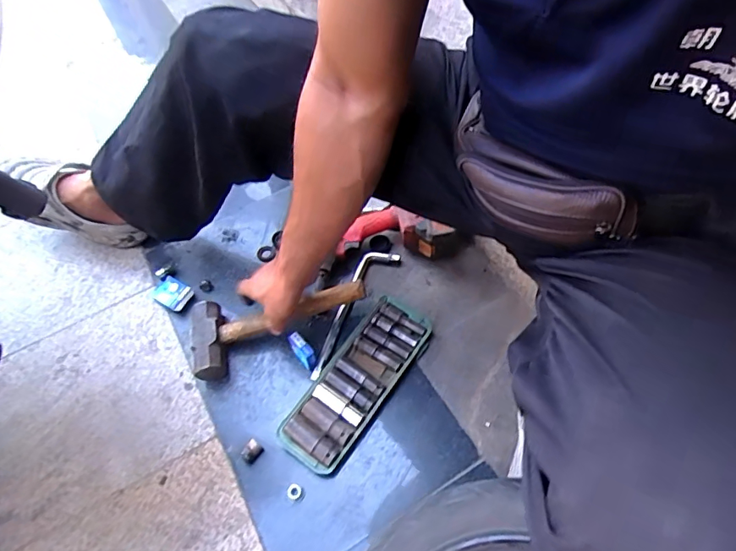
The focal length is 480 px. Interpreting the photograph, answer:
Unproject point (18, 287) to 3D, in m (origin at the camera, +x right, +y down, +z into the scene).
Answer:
(-0.619, 0.022, 0.847)

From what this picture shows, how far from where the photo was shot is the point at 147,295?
0.818 meters

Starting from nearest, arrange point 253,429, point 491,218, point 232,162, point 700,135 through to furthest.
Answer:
point 700,135
point 491,218
point 232,162
point 253,429

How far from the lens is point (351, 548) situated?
0.596 metres

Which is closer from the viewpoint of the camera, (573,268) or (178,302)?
(573,268)

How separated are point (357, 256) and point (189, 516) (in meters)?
0.455

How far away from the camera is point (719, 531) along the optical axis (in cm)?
16.9

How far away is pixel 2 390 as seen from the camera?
735 mm

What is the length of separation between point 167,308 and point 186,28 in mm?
446

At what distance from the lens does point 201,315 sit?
74.6 centimetres

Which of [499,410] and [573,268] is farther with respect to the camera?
[499,410]

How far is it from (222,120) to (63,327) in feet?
1.651

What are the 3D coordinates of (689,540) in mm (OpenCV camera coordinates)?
(115, 95, 171)

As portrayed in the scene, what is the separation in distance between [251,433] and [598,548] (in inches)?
21.91

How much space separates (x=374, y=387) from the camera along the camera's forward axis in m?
0.684

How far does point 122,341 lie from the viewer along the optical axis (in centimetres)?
77.5

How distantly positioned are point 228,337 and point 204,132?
0.314 m

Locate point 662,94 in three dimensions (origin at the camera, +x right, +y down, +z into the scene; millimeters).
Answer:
(149, -92, 242)

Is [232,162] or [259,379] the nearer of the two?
[232,162]

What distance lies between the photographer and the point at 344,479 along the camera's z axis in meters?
0.641

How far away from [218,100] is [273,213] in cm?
39.9

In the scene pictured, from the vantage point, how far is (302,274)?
593 millimetres

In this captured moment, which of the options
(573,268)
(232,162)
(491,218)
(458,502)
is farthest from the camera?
(232,162)
